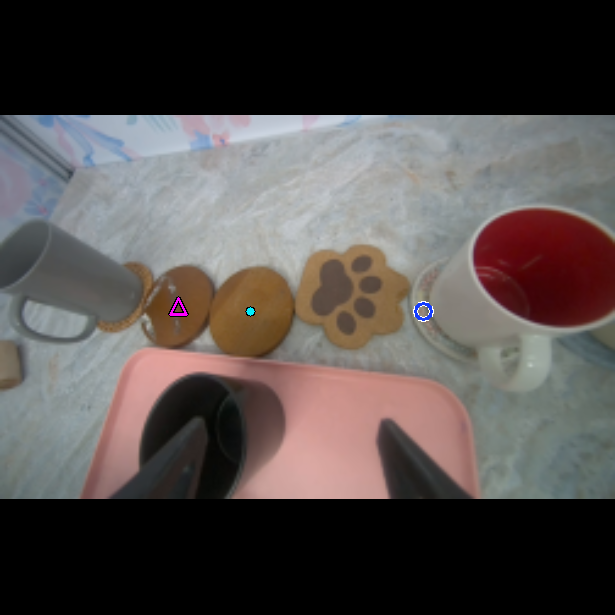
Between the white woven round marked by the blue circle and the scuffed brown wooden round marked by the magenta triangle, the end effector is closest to the white woven round.
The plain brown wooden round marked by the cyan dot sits 261 mm from the camera.
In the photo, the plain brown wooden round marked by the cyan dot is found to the left of the gripper.
